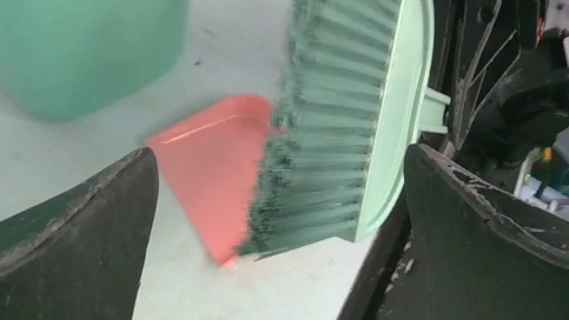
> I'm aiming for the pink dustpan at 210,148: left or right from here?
Pretty sure it's left.
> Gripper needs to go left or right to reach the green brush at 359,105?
Should be right.
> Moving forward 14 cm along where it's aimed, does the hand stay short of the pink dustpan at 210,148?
Yes.
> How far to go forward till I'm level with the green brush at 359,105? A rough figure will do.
Looks like 4 cm.
